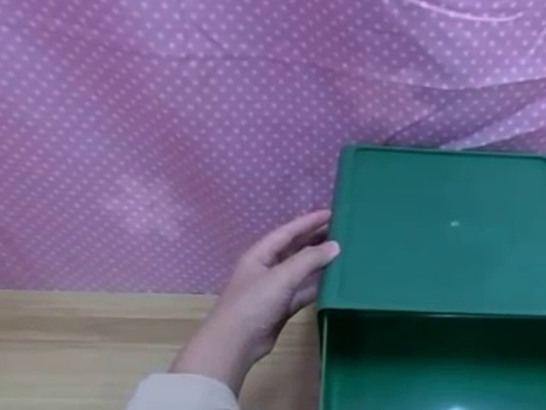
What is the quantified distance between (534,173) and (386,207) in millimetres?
142

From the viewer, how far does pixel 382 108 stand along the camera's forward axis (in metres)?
0.586

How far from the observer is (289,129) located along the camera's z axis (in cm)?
62.5

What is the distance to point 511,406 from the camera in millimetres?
423

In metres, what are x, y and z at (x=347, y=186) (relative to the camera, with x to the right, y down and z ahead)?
(0.057, -0.016, 0.534)

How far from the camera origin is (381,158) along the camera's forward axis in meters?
0.596

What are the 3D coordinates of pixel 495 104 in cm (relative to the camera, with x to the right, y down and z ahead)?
(18.1, -9.3, 55.6)

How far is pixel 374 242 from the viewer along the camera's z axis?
47.6cm

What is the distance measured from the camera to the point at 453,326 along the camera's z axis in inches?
18.83

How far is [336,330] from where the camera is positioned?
0.486m

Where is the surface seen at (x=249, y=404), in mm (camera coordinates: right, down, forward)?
(-25, 199, 610)

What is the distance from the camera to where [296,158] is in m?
0.641

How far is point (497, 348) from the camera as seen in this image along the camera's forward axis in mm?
460
